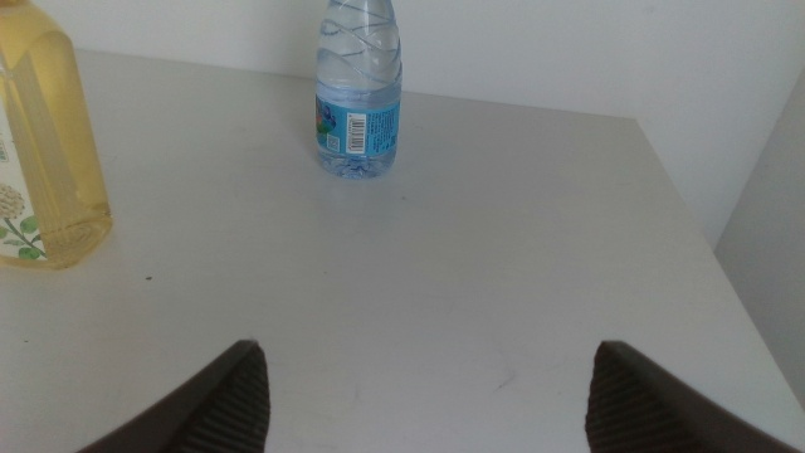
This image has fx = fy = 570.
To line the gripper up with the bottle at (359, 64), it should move 3.7 centimeters left and 4.3 centimeters up.
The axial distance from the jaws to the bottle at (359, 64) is 31.0 centimeters.
